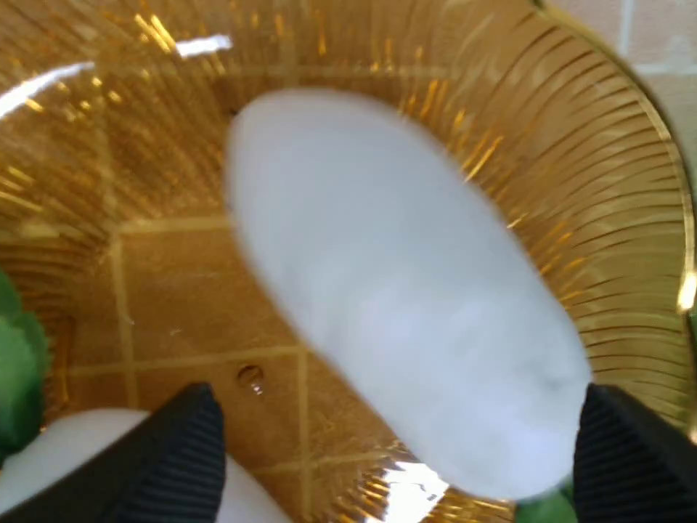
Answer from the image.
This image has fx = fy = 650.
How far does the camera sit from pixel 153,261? 18.9 cm
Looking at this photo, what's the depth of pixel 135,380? 19.8 cm
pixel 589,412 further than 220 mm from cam no
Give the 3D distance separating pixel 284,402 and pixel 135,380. 4.5 cm
